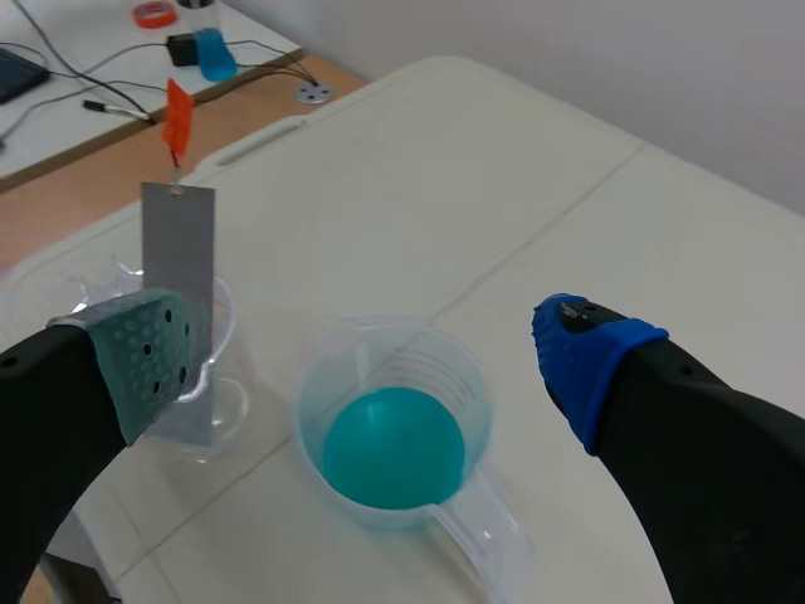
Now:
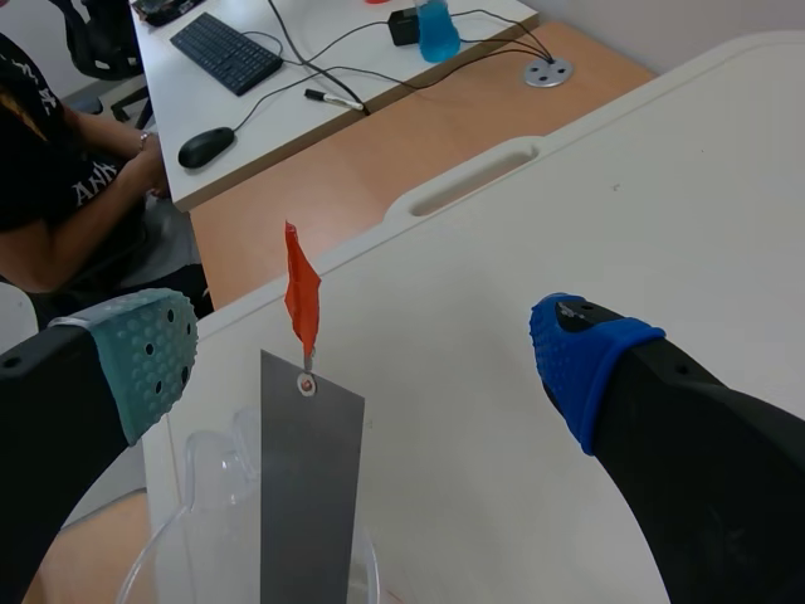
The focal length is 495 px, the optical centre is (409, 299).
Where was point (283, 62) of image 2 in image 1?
[50, 74]
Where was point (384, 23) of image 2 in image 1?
[161, 45]
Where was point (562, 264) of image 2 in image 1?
[329, 186]
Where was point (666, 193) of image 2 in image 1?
[389, 143]
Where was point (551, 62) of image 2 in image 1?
[316, 85]
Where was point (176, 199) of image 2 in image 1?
out of view
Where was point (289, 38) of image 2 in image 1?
[56, 52]
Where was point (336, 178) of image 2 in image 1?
[129, 178]
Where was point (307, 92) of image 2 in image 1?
[85, 103]
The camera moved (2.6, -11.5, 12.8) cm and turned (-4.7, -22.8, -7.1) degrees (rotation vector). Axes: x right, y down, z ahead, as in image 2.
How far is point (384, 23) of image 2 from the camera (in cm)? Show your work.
Match in image 1: (161, 45)
Lens distortion: small
With the camera's turn undone = (161, 45) rotated by (4.7, 22.8, 7.1) degrees = (403, 3)
Disparity in y = 3 - 23 = -20 px
Pixels from centre = 3 - 299 = -296 px
Depth = (focal length × move down - pixels from centre × move ahead) / disparity = (495 × (-11.5) - (-296) × 12.8) / (-20) = (-5692.5 - (-3788.8)) / (-20) = -1903.7 / (-20) = 95.2 cm
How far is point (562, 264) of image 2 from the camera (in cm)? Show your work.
Match in image 1: (329, 186)
Lens distortion: small
With the camera's turn undone = (329, 186) rotated by (4.7, 22.8, 7.1) degrees = (547, 142)
Disparity in y = 142 - 264 = -122 px
Pixels from centre = 142 - 299 = -157 px
Depth = (focal length × move down - pixels from centre × move ahead) / disparity = (495 × (-11.5) - (-157) × 12.8) / (-122) = (-5692.5 - (-2009.6)) / (-122) = -3682.9 / (-122) = 30.2 cm
